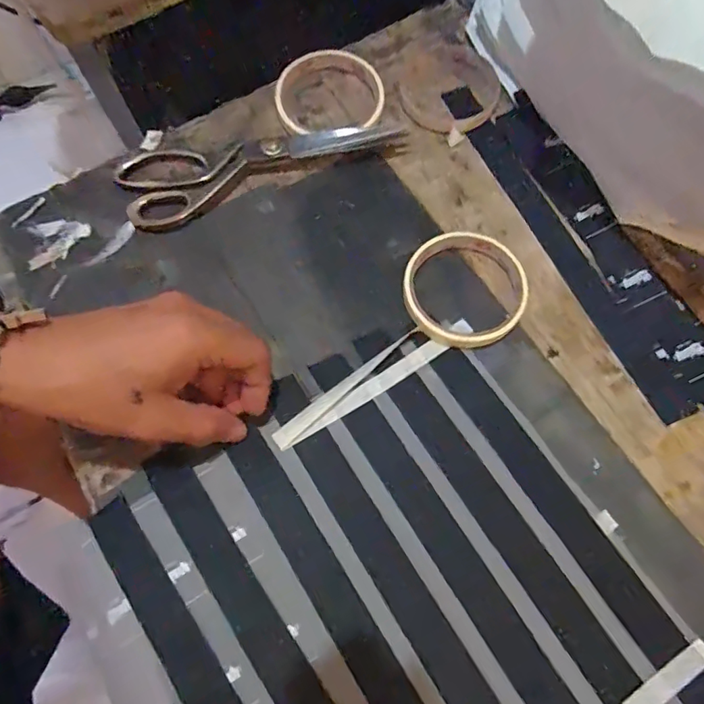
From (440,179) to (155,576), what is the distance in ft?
1.142

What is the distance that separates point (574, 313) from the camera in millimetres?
358

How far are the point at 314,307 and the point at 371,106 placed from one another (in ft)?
0.601

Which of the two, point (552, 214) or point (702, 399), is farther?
point (552, 214)

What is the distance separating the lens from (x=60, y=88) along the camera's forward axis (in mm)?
934

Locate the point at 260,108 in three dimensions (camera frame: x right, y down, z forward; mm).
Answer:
(-75, -201, 414)

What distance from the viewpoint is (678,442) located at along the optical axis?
0.331 metres

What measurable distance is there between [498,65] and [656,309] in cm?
24.8

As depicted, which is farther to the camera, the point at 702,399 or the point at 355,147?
the point at 355,147

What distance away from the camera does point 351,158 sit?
0.401m

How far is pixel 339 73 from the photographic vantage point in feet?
1.415

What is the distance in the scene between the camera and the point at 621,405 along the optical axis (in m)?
0.338

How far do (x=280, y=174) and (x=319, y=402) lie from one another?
0.625 ft

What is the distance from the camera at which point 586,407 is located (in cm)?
33.4

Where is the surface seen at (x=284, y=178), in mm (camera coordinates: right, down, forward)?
(-54, -139, 400)

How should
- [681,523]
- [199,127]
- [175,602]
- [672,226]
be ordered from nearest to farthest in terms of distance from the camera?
[175,602]
[681,523]
[672,226]
[199,127]

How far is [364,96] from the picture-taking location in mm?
422

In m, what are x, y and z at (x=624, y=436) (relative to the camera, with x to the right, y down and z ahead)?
(0.179, 0.056, 0.330)

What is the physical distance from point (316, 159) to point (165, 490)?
269 millimetres

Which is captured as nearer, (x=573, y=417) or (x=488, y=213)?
(x=573, y=417)

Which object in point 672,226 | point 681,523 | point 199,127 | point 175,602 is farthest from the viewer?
point 199,127

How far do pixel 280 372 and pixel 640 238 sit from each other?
0.285 meters

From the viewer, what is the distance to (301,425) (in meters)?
0.327
